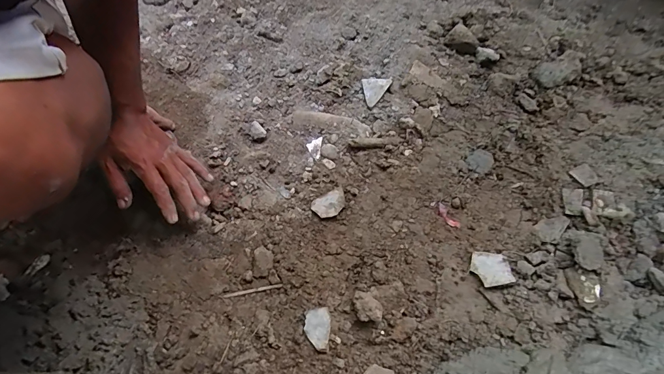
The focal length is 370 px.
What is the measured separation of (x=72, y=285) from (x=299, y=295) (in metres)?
0.335

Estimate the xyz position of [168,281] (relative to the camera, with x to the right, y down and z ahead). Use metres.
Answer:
(-0.229, 0.133, 0.518)

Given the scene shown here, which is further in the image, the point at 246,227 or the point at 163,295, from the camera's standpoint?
the point at 246,227

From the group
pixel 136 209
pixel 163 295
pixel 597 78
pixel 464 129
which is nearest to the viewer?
pixel 163 295

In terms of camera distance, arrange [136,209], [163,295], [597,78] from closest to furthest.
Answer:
[163,295], [136,209], [597,78]

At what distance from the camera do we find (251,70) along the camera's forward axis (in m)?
0.695

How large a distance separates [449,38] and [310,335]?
0.581 meters

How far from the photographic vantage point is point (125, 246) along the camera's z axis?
0.544m

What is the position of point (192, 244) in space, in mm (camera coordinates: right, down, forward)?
(-209, 86, 552)

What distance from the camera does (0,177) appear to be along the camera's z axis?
0.623 feet

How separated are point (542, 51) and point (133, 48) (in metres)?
0.697

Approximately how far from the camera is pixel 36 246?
22.57 inches

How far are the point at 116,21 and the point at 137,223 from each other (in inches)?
11.16

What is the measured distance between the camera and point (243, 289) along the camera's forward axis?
53.3cm

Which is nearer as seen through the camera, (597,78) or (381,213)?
(381,213)

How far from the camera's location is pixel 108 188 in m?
0.640

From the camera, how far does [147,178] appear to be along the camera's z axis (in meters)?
0.496

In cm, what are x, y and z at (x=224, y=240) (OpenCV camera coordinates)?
(-16.3, 8.1, 55.9)

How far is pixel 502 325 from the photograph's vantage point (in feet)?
1.681

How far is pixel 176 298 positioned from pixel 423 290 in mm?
350

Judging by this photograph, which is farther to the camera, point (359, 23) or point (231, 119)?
point (359, 23)

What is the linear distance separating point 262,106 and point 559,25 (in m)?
0.628

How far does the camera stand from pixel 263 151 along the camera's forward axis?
61.2 centimetres
